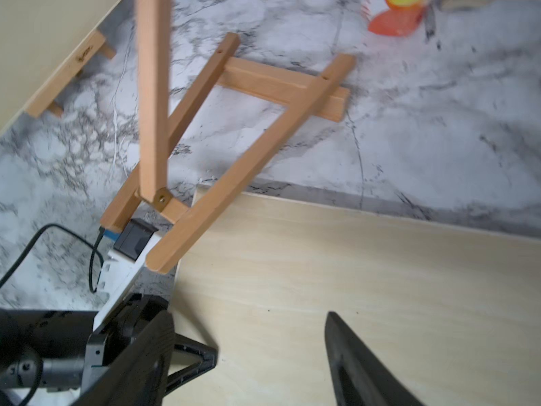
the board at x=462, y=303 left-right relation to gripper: right
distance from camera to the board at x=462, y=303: 188 millimeters
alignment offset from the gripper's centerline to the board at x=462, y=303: 175 millimeters to the right, then 69 millimeters down
